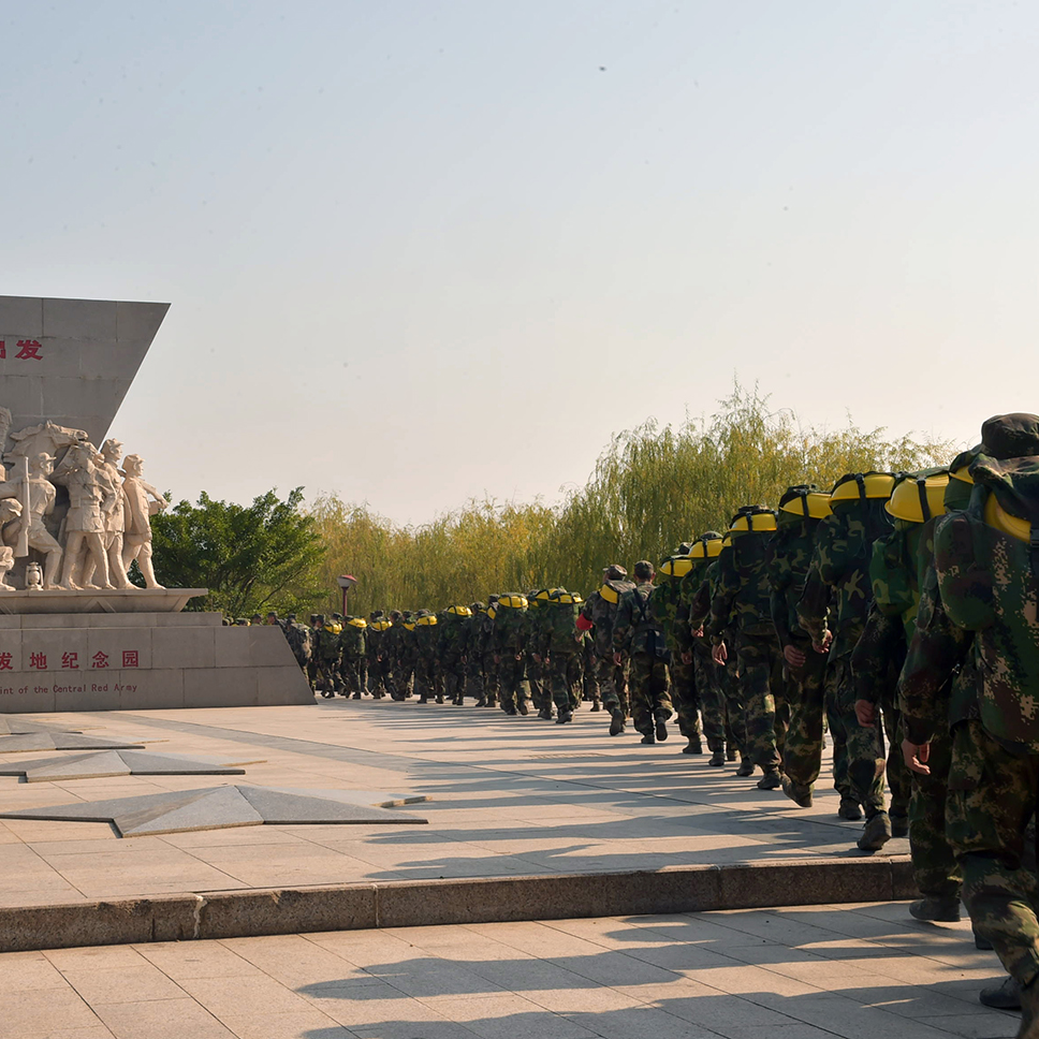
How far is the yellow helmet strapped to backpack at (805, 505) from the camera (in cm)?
787.5
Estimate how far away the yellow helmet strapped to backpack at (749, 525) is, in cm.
973.4
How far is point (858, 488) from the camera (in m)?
7.270
